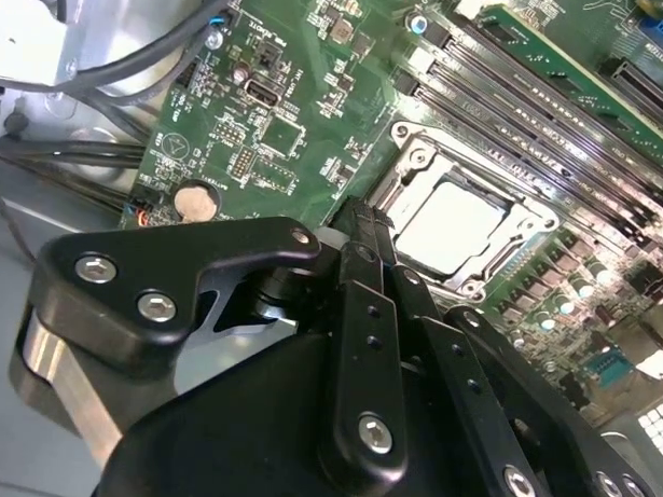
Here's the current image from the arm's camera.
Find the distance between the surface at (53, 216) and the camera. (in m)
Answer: about 0.209 m
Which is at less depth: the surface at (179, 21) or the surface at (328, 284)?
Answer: the surface at (328, 284)
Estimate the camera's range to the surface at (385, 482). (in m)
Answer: about 0.058 m
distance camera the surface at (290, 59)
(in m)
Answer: about 0.176 m
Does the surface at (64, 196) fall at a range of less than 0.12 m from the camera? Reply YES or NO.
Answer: NO
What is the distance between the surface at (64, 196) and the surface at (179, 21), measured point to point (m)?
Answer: about 0.110 m
